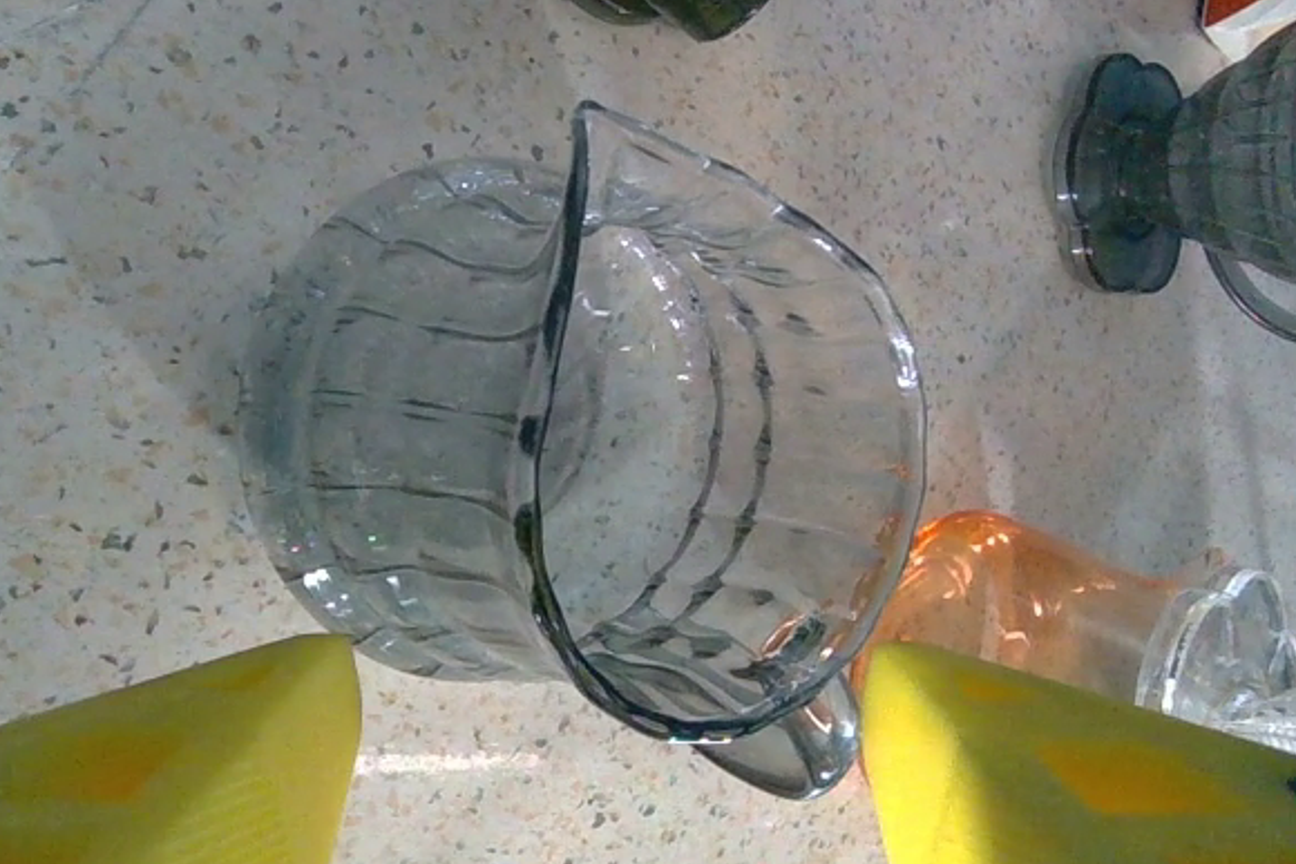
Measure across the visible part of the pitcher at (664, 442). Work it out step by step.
True size ≈ 12.7 cm
Edge pixels: (264, 310), (913, 525)
Apparent size = √((913 − 264)² + (525 − 310)²) = 684 px
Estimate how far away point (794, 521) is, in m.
0.164
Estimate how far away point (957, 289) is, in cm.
30.1
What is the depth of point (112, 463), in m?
0.163
